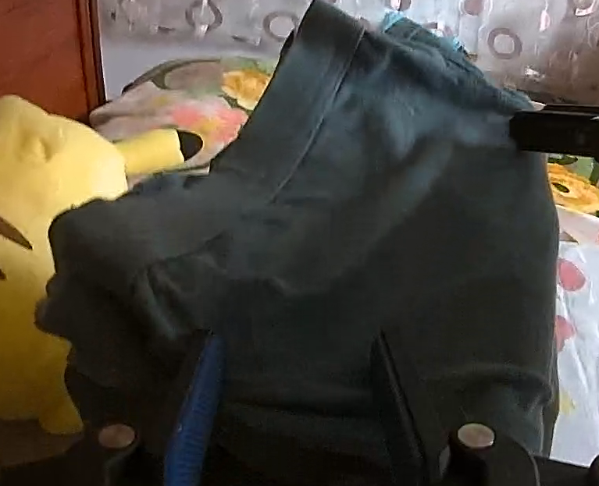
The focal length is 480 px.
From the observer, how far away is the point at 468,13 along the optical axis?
67.27 inches

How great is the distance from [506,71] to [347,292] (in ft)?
6.69

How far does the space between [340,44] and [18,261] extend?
31.8cm

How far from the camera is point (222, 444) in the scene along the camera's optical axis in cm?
10.9

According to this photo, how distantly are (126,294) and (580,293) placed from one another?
0.29 m

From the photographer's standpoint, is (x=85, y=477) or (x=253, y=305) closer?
(x=85, y=477)

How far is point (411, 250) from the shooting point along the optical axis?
144mm

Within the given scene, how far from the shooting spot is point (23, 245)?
1.238ft

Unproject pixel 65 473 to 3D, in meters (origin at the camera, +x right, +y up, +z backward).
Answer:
(-0.037, -0.037, -0.063)

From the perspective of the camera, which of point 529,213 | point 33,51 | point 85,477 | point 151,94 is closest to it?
point 85,477

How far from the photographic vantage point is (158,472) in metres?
0.07

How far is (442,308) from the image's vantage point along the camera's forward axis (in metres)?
0.13

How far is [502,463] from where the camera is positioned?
6.6 centimetres

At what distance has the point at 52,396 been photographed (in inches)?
14.19

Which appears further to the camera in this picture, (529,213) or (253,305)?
(529,213)

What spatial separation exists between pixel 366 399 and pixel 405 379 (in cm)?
1.9

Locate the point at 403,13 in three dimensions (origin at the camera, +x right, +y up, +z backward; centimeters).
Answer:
(42.0, 92.1, -174.3)

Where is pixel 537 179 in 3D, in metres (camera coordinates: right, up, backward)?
(0.097, 0.025, -0.178)

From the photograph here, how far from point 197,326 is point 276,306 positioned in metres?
0.02

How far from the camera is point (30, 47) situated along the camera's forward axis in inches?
28.19

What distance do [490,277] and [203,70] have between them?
1.14 m

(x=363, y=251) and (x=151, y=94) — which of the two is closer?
(x=363, y=251)

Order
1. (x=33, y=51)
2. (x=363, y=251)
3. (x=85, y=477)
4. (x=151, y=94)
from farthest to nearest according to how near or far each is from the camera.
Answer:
(x=151, y=94) > (x=33, y=51) > (x=363, y=251) > (x=85, y=477)
